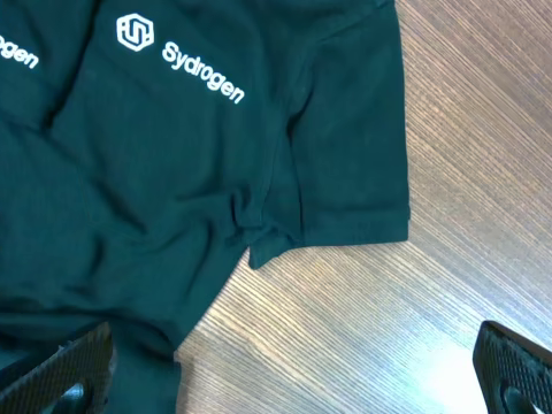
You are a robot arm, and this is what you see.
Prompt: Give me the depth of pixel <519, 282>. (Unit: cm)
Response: 29.4 cm

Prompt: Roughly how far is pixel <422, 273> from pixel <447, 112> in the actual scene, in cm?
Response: 12.5 cm

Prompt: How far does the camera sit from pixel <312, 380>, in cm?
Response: 27.4 cm

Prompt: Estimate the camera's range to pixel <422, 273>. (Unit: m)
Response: 0.281 m

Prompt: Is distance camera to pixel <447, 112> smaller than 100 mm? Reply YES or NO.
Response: NO

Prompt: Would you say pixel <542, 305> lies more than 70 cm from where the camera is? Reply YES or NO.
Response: NO

